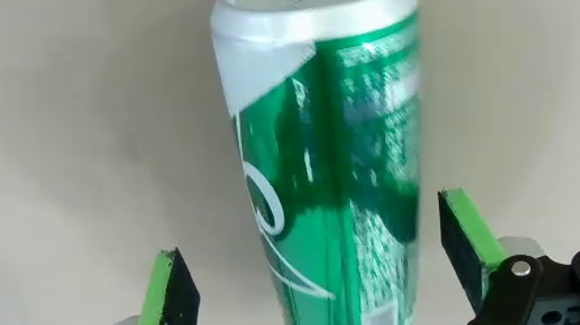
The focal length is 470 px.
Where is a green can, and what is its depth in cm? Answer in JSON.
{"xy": [325, 169], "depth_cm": 11.5}
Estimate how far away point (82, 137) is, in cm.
16.7
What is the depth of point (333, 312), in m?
0.135
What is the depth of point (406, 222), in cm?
13.1
